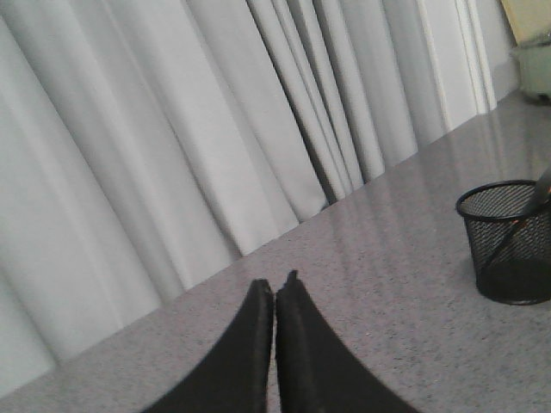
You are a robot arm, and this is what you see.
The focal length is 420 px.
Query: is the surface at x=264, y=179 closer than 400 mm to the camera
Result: No
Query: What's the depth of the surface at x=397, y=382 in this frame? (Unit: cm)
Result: About 37.7 cm
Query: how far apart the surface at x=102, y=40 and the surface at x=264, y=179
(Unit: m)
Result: About 0.328 m
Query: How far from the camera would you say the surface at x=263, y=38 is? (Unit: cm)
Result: About 76.1 cm
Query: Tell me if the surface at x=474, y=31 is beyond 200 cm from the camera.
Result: No
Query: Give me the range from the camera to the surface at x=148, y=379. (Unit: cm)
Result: About 49.5 cm
